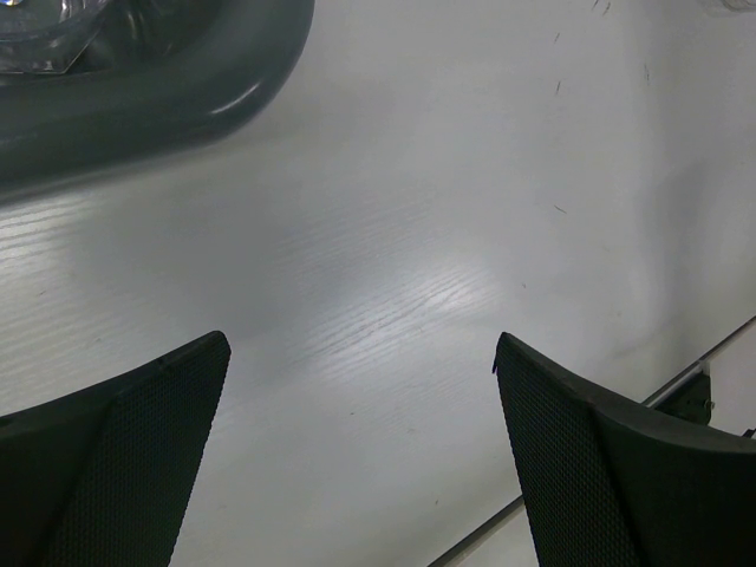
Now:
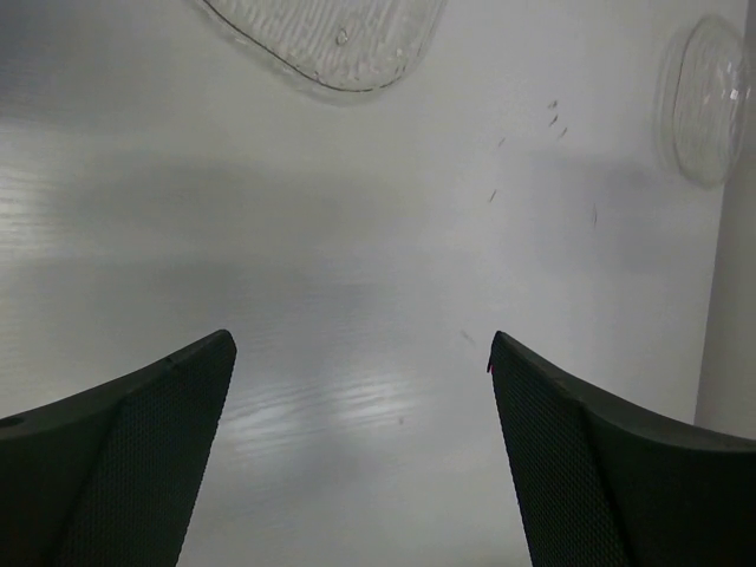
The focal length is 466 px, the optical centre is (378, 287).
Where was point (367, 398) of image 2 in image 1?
[498, 273]
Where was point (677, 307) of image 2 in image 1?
[735, 132]
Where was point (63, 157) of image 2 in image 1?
[278, 160]
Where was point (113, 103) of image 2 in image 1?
[295, 110]
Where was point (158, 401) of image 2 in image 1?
on the gripper
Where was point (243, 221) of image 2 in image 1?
[391, 167]
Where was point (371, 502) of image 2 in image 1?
hidden
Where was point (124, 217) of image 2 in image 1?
[321, 189]
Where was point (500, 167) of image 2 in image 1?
[560, 59]
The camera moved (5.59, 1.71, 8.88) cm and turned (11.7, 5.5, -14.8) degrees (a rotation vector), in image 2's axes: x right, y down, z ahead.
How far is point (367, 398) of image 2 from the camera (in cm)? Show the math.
Match in image 1: (498, 273)
Lens distortion: small
Without the rotation = (498, 273) rotated by (-11.7, -5.5, 14.8) degrees = (441, 393)
Disparity in x = 441 - 367 = 74 px
Pixels from centre = 441 - 378 = 63 px
Depth = (focal length * move right - pixels from centre * move ahead) / disparity = (466 * 5.59 - 63 * 8.88) / 74 = (2604.94 - 559.44) / 74 = 2045.5 / 74 = 27.6 cm
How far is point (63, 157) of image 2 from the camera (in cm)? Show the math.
Match in image 1: (278, 160)
Lens distortion: small
Without the rotation = (278, 160) rotated by (-11.7, -5.5, 14.8) degrees = (259, 229)
Disparity in x = 259 - 63 = 196 px
Pixels from centre = 259 - 378 = -119 px
Depth = (focal length * move right - pixels from centre * move ahead) / disparity = (466 * 5.59 - (-119) * 8.88) / 196 = (2604.94 - (-1056.72)) / 196 = 3661.66 / 196 = 18.7 cm
